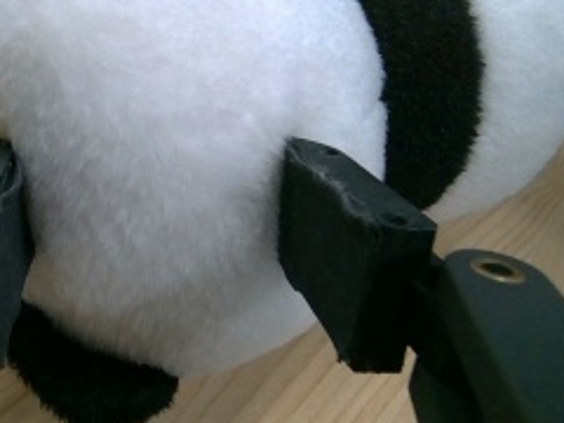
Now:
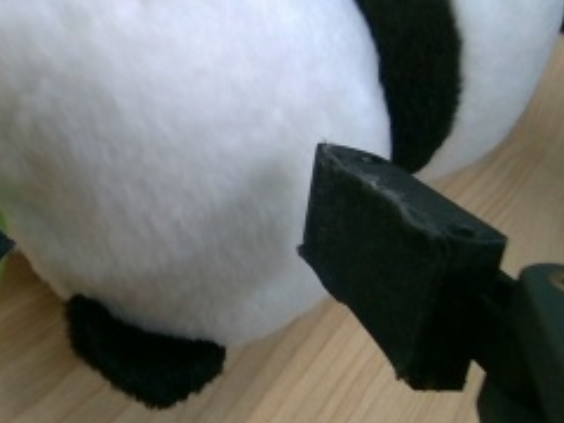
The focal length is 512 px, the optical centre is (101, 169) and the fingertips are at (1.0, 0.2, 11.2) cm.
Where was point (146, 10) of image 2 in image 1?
out of view
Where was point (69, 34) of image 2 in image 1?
[20, 4]
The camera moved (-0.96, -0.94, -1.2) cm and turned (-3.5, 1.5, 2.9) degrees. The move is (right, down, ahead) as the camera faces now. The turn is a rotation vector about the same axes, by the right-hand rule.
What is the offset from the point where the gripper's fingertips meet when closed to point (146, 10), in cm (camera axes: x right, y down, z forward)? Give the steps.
Same point in image 1: out of view, so can't triangulate
Depth: about 10.9 cm
Right of the camera = (x - centre x) * depth / focal length = (146 - 101) * 10.9 / 512 = 1.0 cm
Down from the camera = (y - centre y) * depth / focal length = (10 - 169) * 10.9 / 512 = -3.4 cm
From the fingertips = (right, down, depth) - fingertips = (1.0, -3.4, 10.9) - (1.0, 0.2, 11.2) = (0.0, -3.6, -0.3) cm
Would the fingertips close on that exact spot? no
